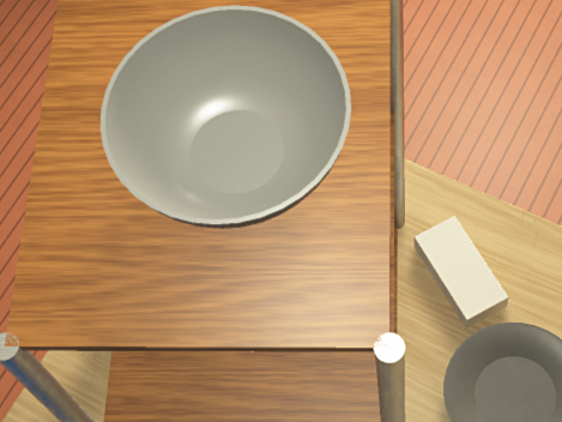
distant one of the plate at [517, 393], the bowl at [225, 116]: plate
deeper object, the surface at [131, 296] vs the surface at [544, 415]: surface at [544, 415]
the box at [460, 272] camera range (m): 1.20
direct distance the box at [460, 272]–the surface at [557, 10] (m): 1.30
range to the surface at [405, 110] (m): 2.28
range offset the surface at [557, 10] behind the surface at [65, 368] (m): 1.12
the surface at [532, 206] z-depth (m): 2.16
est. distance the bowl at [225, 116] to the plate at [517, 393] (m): 0.55
